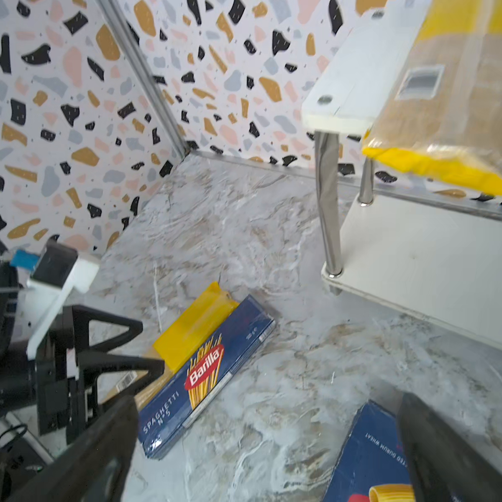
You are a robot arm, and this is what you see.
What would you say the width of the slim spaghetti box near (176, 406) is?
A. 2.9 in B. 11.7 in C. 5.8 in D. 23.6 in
A
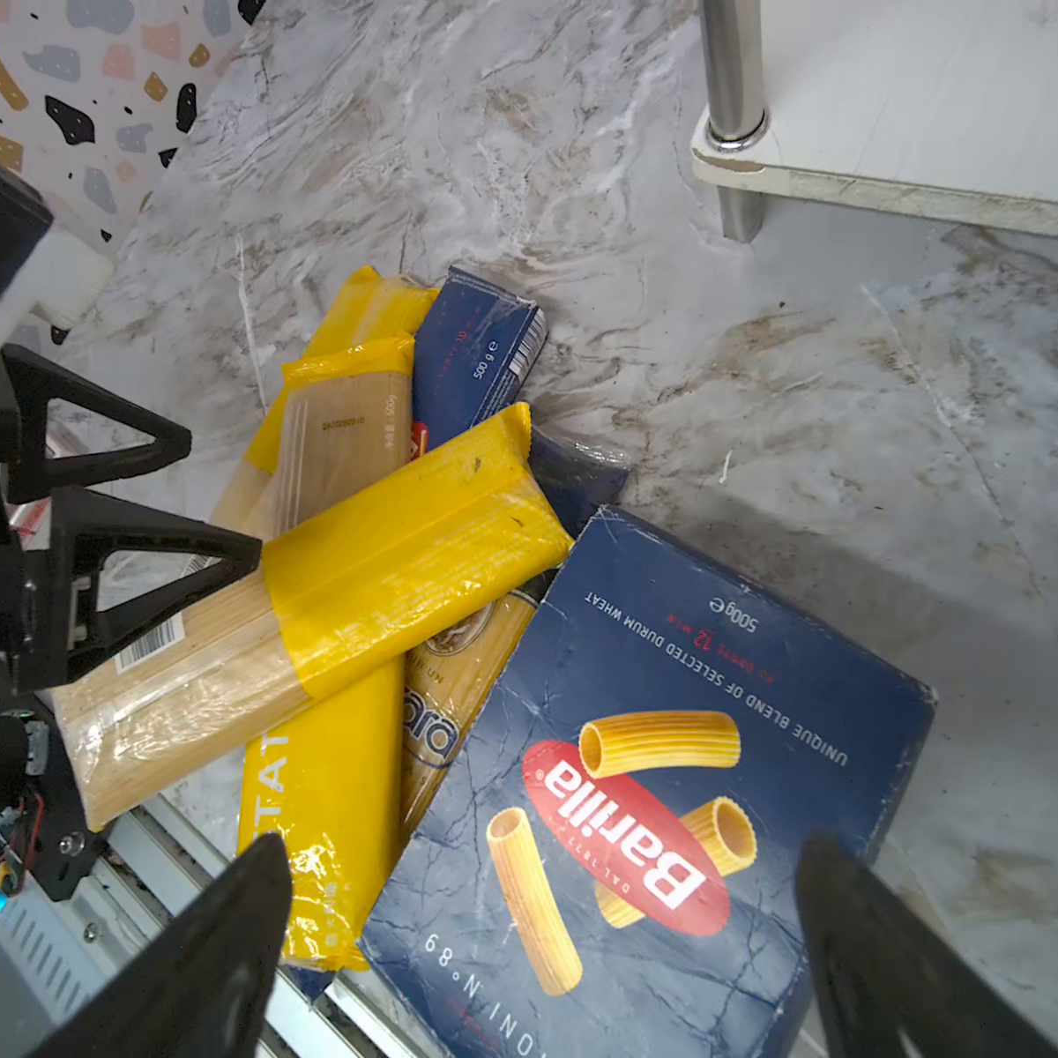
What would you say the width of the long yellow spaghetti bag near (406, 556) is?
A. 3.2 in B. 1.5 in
A
